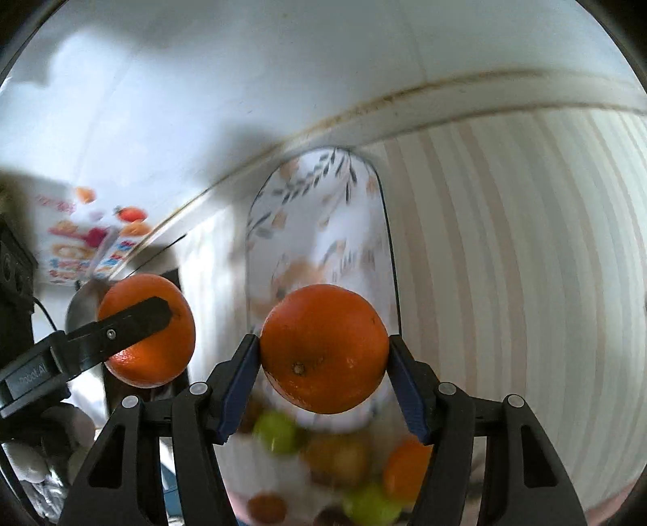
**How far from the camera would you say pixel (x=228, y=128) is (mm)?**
I'd say 200 mm.

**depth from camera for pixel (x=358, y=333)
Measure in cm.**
The depth is 9.7 cm.

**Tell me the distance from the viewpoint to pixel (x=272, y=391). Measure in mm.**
Maybe 227 mm.

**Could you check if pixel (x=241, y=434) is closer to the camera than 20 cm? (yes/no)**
no

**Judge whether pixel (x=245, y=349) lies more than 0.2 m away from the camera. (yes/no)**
no

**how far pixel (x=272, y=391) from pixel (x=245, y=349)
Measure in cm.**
Approximately 15.7 cm.

